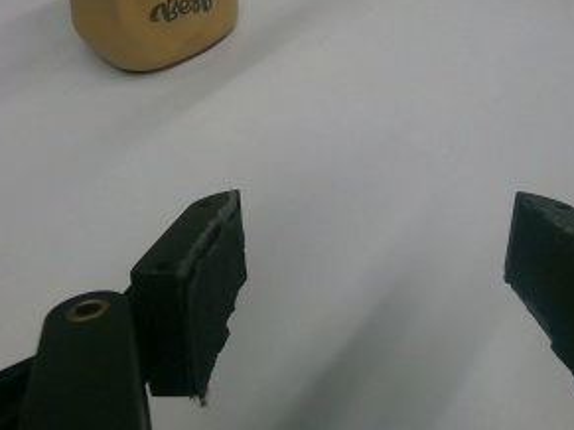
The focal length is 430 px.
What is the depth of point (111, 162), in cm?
19.7
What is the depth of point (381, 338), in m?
0.161
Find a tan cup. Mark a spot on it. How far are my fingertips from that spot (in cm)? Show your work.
Where the fingertips would meet: at (375, 221), depth ≈ 11.4 cm
Tan cup: at (154, 2), depth ≈ 19.9 cm
Forward = object depth - fingertip depth = 19.9 - 11.4 = 8.5 cm
Right of the fingertips ≈ -9.6 cm
Down from the fingertips ≈ -9.7 cm
Straight-line distance = sqrt(forward^2 + right^2 + down^2) = sqrt(8.5^2 + (-9.6)^2 + (-9.7)^2) = 16.1 cm
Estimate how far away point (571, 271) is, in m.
0.079
